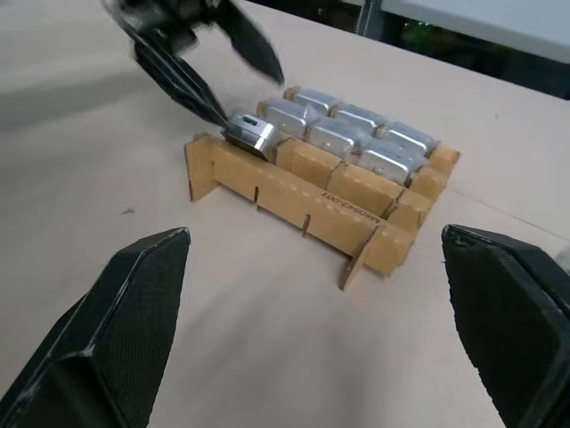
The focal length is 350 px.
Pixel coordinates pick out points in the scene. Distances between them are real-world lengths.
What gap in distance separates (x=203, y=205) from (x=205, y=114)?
7.6cm

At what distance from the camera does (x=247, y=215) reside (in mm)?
281

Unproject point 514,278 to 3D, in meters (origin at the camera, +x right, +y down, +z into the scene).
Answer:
(0.045, 0.013, 0.067)

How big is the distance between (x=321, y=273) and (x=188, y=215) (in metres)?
0.11

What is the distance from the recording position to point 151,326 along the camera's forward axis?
0.07 m

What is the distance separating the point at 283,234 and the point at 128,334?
0.21 meters

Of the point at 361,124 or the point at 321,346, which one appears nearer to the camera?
the point at 321,346

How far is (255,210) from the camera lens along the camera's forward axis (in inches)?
11.29

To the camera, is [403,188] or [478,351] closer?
[478,351]

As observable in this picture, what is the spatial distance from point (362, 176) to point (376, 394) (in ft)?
0.50

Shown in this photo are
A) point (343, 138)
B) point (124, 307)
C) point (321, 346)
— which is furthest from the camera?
point (343, 138)

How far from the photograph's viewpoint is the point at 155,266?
7.7 cm

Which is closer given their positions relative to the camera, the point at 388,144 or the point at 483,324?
the point at 483,324

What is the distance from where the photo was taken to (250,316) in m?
0.21

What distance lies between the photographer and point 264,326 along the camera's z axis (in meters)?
0.21

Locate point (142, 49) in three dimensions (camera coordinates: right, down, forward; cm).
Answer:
(-8.5, -10.1, 21.7)

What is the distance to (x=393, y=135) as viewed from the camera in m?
0.31

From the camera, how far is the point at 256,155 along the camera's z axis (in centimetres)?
27.2

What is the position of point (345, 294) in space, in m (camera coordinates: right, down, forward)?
(0.044, 0.055, 0.235)

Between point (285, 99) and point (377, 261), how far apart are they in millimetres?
192

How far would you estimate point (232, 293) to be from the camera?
0.739 ft

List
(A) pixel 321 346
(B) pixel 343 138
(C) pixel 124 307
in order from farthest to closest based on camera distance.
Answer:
(B) pixel 343 138
(A) pixel 321 346
(C) pixel 124 307

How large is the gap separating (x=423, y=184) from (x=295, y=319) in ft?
0.48
